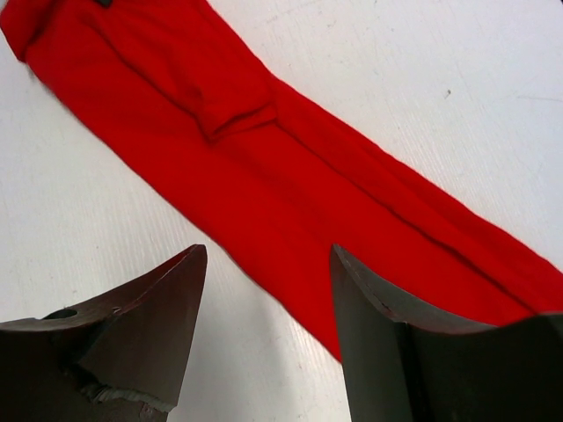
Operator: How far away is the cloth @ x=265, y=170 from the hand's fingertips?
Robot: 15.9 cm.
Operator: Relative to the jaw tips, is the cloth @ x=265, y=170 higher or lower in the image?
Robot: Higher.
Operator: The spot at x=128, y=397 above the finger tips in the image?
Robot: No.
